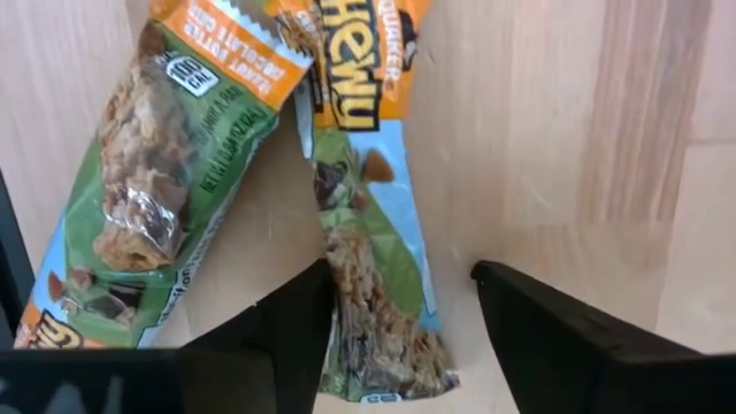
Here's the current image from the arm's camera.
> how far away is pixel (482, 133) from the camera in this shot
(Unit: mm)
The camera is 97 millimeters from pixel (482, 133).
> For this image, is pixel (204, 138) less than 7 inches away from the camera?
Yes.
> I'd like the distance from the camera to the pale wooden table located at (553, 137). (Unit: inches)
The depth is 3.8 inches.
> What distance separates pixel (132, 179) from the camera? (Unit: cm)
8.0 centimeters, roughly.
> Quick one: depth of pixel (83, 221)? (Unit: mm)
It's 84 millimeters away.
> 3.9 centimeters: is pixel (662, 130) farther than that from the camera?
Yes.
